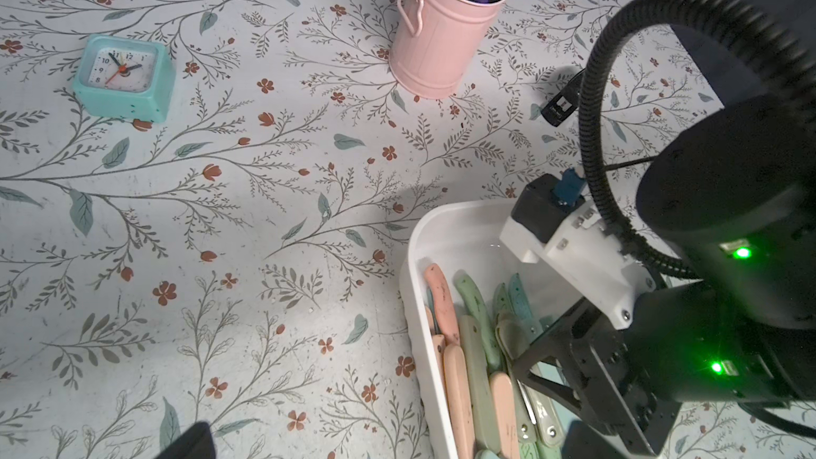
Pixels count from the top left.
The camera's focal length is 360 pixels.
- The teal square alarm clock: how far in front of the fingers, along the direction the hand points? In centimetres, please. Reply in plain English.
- The axial distance from the jaws to the teal square alarm clock is 26 centimeters.
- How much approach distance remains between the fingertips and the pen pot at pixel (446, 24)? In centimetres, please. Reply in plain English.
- Moving straight along its axis, the tool tip reaches the level of the pen pot after 33 centimeters.
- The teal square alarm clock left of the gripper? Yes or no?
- yes
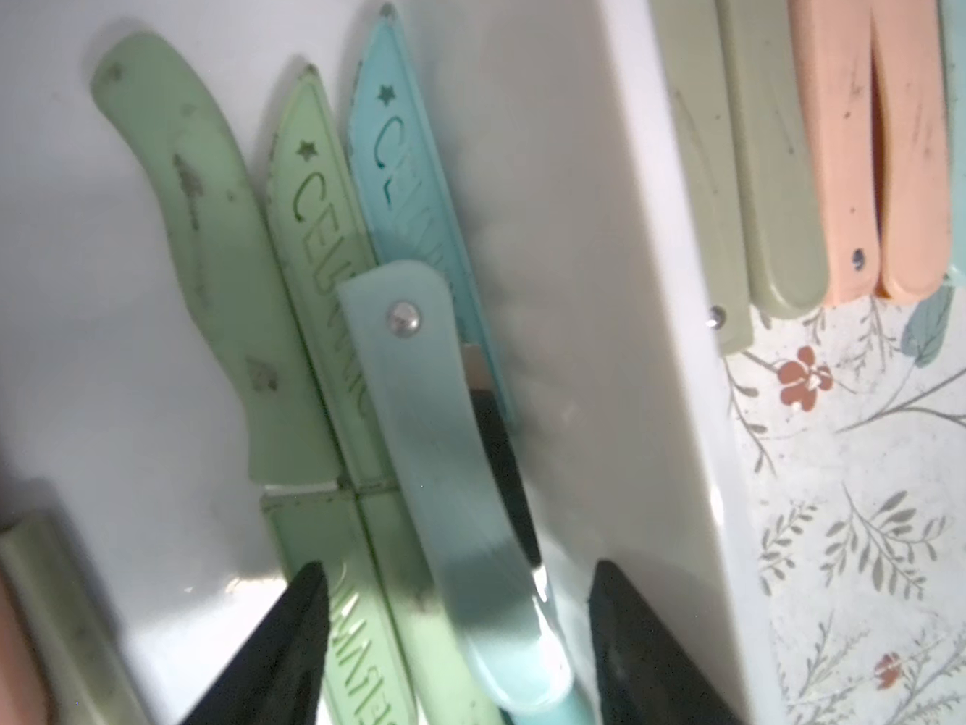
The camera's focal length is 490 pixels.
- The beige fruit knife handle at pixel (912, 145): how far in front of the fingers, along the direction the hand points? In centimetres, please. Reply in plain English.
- The axial distance from the jaws to the beige fruit knife handle at pixel (912, 145) is 8 centimeters.
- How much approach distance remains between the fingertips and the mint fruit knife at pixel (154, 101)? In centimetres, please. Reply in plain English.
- Moving straight along its axis, the tool tip reaches the level of the mint fruit knife at pixel (154, 101) after 3 centimeters.
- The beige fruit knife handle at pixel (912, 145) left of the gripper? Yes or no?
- no
